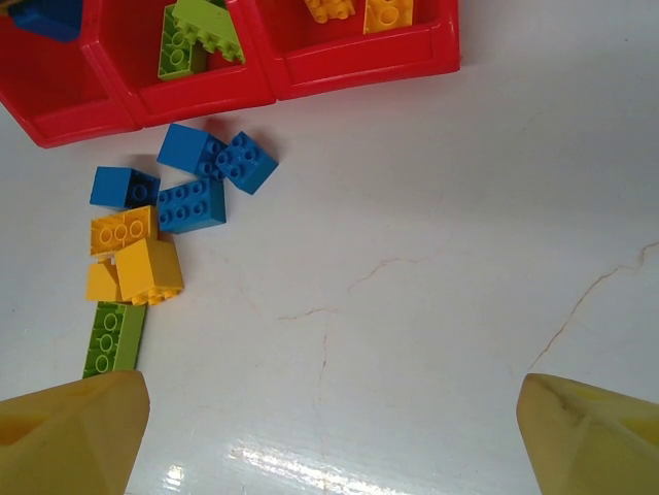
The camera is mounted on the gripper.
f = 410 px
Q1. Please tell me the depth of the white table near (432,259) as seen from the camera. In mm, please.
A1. 251mm

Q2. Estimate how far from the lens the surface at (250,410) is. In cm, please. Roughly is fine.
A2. 28cm

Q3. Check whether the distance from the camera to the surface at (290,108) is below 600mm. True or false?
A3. true

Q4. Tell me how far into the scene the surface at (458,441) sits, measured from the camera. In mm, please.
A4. 231mm

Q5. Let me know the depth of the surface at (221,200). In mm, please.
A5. 308mm

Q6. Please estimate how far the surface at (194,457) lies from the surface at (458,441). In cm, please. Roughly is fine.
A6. 19cm

